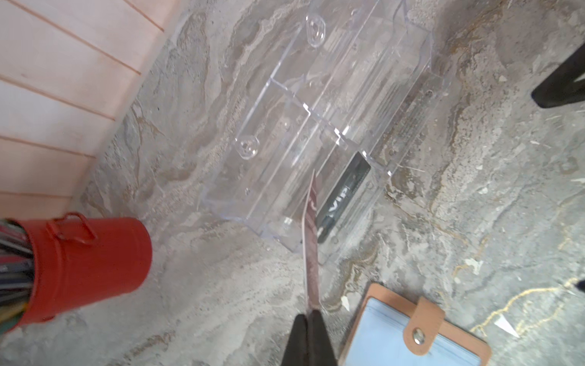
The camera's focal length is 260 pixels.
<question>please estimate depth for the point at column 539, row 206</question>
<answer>0.199 metres</answer>
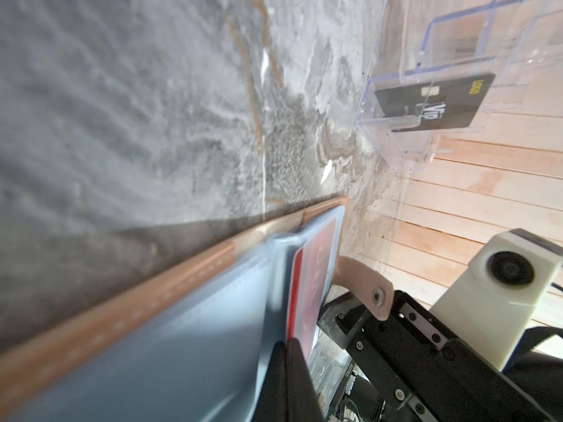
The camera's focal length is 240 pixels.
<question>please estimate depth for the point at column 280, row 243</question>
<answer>0.085 metres</answer>
